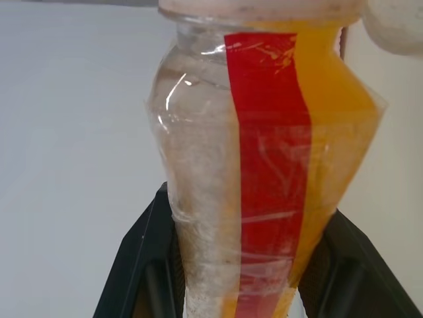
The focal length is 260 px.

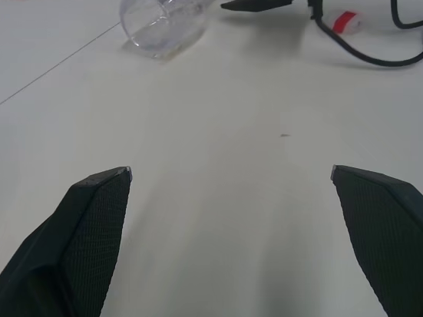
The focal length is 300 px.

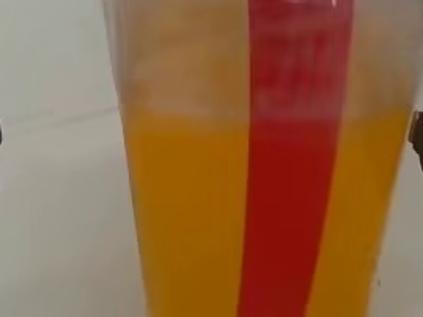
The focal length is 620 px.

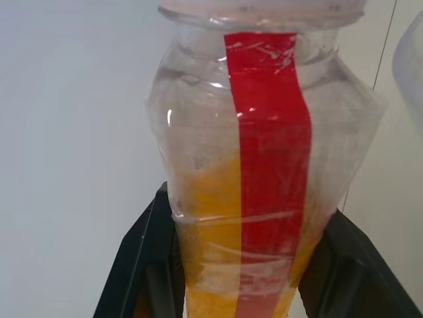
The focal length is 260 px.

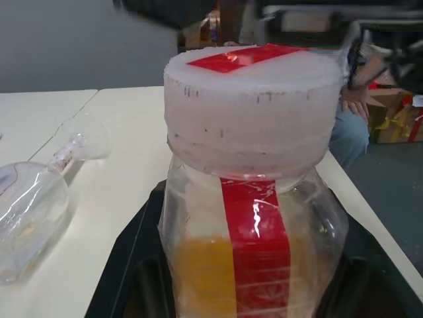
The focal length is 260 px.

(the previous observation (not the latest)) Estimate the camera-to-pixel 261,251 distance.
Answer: Somewhere near 6.2 cm.
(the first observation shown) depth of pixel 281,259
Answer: That's 6.6 cm.
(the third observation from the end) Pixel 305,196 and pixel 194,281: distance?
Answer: About 2.6 cm apart.
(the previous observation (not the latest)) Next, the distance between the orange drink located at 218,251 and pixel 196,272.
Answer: Around 1.0 cm, point to point.
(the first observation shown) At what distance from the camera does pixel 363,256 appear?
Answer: 6.2 cm.
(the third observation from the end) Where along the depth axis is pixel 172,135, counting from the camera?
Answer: Roughly 8.4 cm.
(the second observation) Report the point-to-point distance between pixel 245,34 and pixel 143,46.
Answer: They're about 10.6 cm apart.
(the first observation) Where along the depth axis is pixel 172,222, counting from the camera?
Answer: Pixel 172,222 sits about 6.6 cm away.
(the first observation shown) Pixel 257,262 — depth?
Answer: 6.5 cm, roughly.
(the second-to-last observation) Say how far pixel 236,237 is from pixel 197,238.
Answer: Around 1.0 cm, point to point.
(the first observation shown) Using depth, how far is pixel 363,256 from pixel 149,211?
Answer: Close to 5.4 cm.
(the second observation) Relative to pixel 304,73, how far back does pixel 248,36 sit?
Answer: Roughly 5.1 cm farther from the camera.
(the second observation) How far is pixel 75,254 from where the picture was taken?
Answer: Approximately 6.2 cm.
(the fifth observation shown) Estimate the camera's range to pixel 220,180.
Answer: It's roughly 6.2 cm from the lens.
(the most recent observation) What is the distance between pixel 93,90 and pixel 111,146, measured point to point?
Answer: The distance is about 29.1 cm.
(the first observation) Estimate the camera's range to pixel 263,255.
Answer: That's 6.4 cm.
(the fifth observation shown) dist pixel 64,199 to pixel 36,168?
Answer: Best guess: 3.7 cm.
